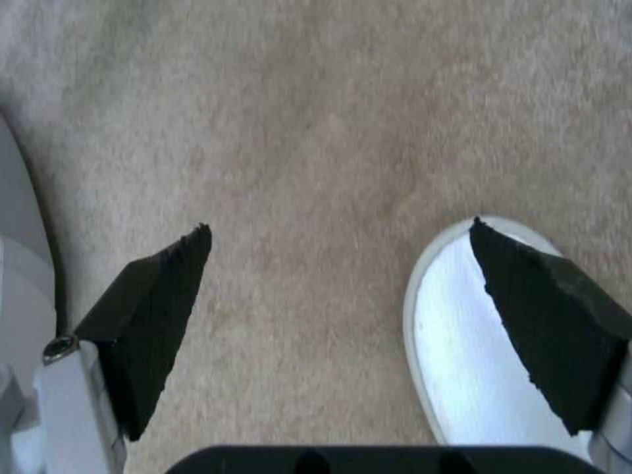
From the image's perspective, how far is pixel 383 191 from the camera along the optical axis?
0.817 feet

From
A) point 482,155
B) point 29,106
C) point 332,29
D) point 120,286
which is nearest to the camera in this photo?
point 120,286

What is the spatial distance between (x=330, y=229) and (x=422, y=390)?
114 millimetres

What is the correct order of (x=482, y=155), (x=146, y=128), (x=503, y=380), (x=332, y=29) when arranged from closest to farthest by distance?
1. (x=503, y=380)
2. (x=482, y=155)
3. (x=332, y=29)
4. (x=146, y=128)

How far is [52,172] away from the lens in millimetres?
382

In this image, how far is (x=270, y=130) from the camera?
11.31 inches

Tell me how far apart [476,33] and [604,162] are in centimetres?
10.2

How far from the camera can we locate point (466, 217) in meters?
0.223

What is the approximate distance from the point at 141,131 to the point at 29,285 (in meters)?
0.167

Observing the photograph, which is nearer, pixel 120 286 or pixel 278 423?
pixel 120 286

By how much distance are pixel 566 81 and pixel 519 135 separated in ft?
0.119

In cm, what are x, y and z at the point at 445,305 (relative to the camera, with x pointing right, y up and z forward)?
(8.4, -3.4, 20.8)

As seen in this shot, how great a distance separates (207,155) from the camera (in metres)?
0.312

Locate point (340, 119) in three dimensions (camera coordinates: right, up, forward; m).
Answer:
(0.019, 0.072, 0.261)

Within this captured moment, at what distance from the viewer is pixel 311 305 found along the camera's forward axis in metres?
0.266

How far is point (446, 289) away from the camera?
208 millimetres

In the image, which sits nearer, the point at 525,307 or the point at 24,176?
the point at 525,307

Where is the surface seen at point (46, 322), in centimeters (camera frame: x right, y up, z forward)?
(-28.9, -6.9, 33.8)

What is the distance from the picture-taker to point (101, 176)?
0.354 m

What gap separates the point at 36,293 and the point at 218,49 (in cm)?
27.2

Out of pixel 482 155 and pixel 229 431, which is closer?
pixel 482 155

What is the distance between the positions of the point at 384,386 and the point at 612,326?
184 millimetres

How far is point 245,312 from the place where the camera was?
0.940ft
